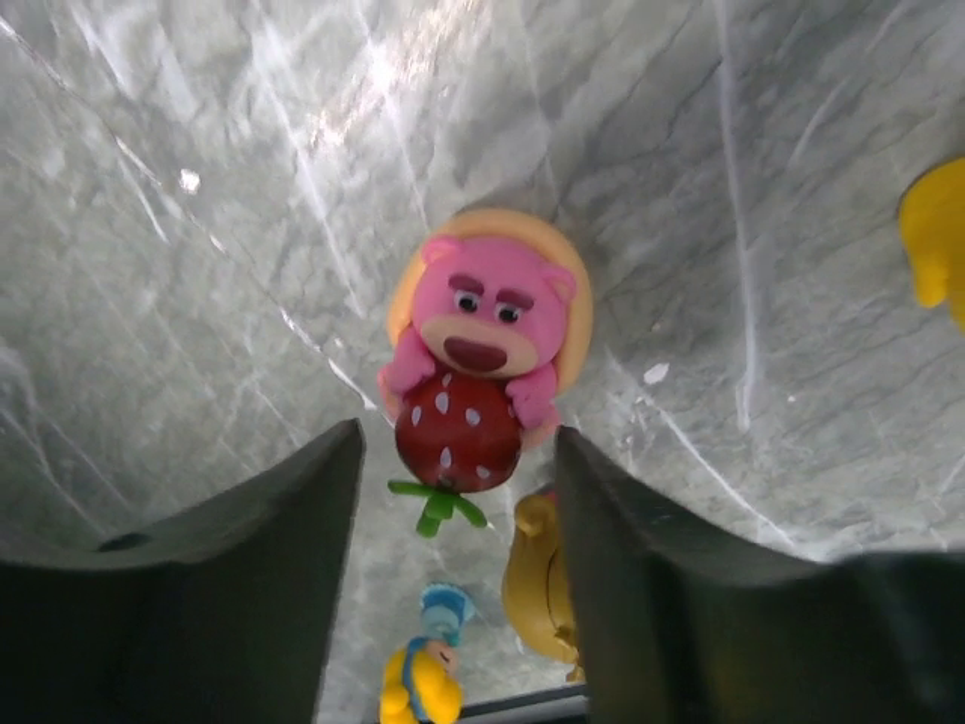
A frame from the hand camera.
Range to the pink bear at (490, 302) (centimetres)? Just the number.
12.8

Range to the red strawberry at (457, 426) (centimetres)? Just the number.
13.0

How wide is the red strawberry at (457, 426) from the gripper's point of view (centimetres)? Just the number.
2.9

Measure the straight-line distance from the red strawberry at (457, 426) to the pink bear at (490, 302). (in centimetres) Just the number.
2.8

